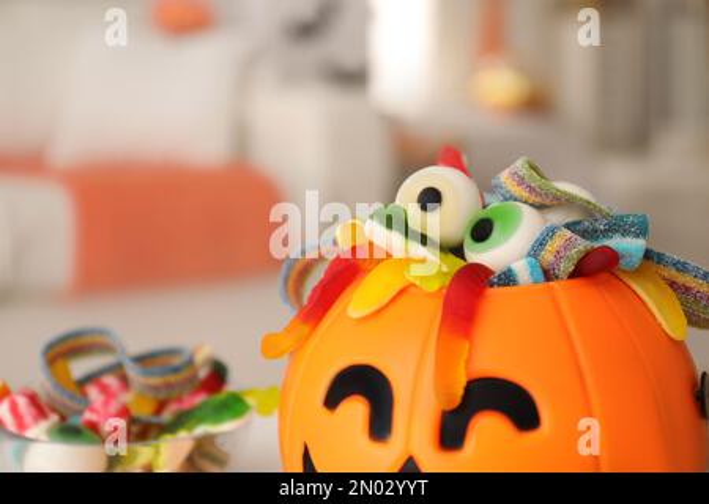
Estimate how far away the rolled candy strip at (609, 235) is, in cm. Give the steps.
Opposite edges: (563, 225), (649, 225)
Actual size ~ 3.2 cm
Apparent size = 649 - 563 = 86 px
Focal length ~ 1730 px
Depth = focal length * actual size / apparent size = 1730 * 3.2 / 86 = 64.4 cm
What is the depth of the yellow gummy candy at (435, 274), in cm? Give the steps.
Opposite edges: (408, 264), (464, 264)
Actual size ~ 2.1 cm
Apparent size = 464 - 408 = 56 px
Depth = focal length * actual size / apparent size = 1730 * 2.1 / 56 = 64.9 cm
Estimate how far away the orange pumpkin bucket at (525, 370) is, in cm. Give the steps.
Opposite edges: (285, 373), (697, 373)
Actual size ~ 15.0 cm
Apparent size = 697 - 285 = 412 px
Depth = focal length * actual size / apparent size = 1730 * 15.0 / 412 = 63.0 cm
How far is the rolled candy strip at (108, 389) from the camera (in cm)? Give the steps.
Opposite edges: (83, 388), (127, 388)
Actual size ~ 2.0 cm
Apparent size = 127 - 83 = 44 px
Depth = focal length * actual size / apparent size = 1730 * 2.0 / 44 = 78.6 cm
